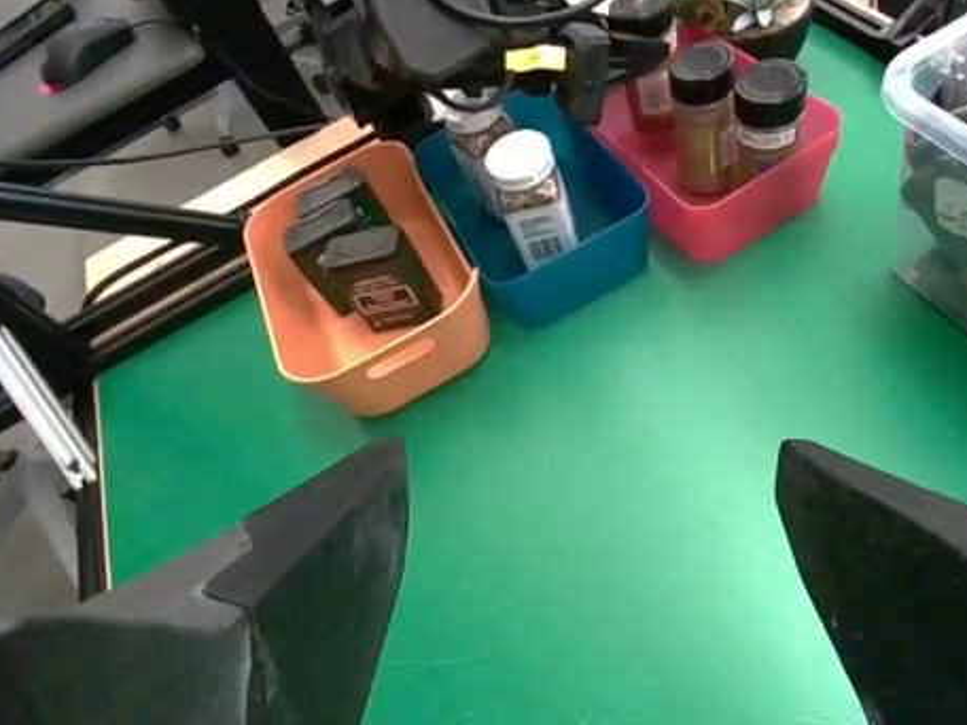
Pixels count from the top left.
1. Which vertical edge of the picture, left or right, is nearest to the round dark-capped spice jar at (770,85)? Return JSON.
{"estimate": "right"}
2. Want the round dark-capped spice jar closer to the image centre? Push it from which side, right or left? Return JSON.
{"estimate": "right"}
